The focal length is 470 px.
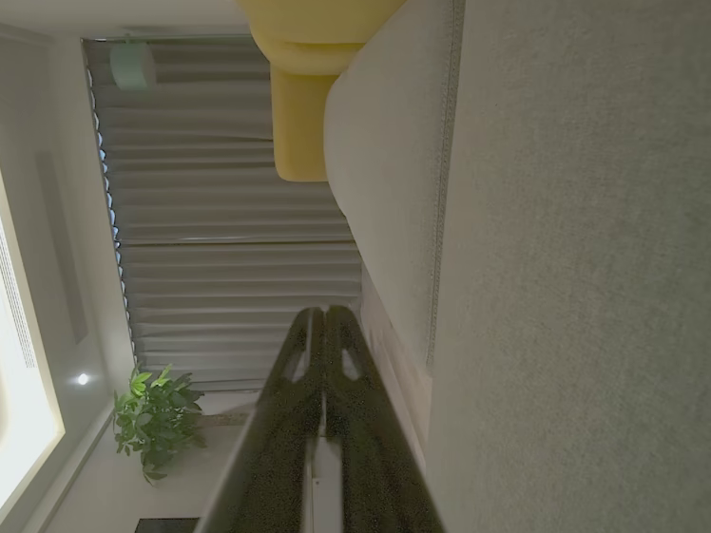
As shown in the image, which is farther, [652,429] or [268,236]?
[268,236]

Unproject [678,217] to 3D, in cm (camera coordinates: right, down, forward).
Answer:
(10.3, -1.6, 15.7)

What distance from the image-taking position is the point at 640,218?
17.3 centimetres

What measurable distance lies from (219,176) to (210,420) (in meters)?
1.934

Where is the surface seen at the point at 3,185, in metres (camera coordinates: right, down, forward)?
(-2.153, -0.498, 2.706)

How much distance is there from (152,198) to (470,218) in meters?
3.752

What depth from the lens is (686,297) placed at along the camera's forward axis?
154 mm

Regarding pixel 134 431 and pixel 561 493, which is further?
pixel 134 431

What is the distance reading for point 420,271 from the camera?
641 millimetres

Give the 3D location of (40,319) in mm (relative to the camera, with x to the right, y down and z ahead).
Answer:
(-2188, 369, 3074)

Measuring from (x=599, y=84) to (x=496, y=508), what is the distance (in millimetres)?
235

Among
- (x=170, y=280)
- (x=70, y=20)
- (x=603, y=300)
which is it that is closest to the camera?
(x=603, y=300)

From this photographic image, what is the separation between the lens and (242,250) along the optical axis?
385.2 centimetres

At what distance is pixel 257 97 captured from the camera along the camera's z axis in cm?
350.6

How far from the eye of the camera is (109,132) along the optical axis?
3.465 metres

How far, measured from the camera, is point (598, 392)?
193mm

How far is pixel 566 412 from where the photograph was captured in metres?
0.215

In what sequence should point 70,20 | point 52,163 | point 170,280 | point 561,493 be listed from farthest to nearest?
1. point 170,280
2. point 52,163
3. point 70,20
4. point 561,493

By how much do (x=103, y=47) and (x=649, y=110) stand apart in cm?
395.4

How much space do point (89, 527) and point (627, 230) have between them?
3.561 metres

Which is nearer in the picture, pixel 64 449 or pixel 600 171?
pixel 600 171

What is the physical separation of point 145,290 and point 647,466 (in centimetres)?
414.8

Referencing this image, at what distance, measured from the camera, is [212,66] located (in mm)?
3411
